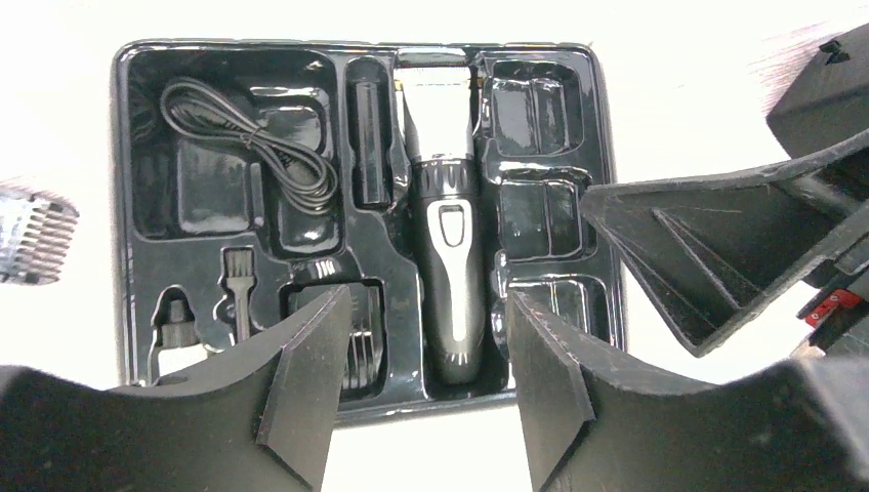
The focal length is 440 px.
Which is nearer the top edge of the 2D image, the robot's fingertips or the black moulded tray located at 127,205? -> the black moulded tray located at 127,205
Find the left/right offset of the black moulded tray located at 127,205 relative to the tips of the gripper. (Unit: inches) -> left 6 in
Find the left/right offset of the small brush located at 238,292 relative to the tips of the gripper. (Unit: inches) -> left 4 in
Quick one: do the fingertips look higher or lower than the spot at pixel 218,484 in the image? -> higher
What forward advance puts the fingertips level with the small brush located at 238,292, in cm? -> about 4 cm
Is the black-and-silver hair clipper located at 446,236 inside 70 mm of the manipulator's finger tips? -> no
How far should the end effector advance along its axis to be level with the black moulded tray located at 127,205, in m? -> about 0.07 m
